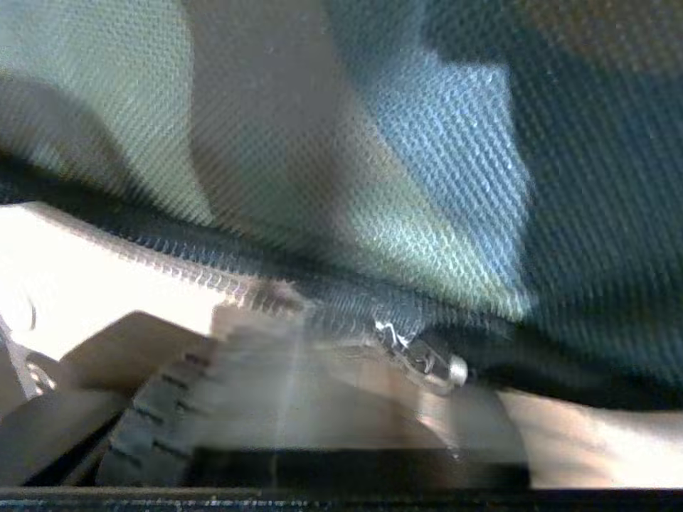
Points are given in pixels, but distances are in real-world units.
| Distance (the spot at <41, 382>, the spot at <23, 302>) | 12.4 centimeters |
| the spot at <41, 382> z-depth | 51.6 centimeters |
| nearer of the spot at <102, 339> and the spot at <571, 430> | The spot at <571, 430> |
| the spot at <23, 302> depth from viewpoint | 44.7 centimeters |
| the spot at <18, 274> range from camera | 42.6 centimeters |
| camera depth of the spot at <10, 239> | 40.3 centimeters |
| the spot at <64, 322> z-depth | 43.7 centimeters |
